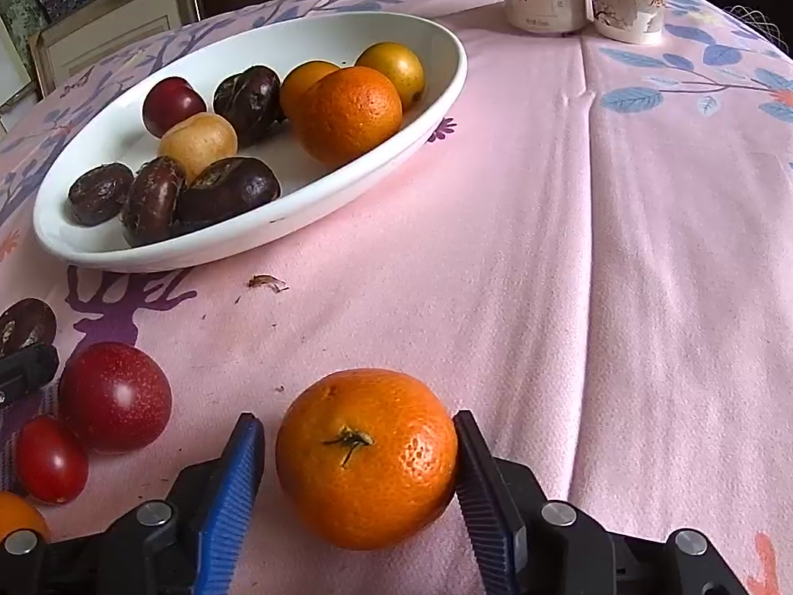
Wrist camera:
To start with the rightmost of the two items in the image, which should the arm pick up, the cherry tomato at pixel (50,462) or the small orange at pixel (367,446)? the small orange
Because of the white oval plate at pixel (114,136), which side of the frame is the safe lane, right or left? right
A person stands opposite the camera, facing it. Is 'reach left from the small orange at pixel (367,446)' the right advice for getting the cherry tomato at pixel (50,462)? no
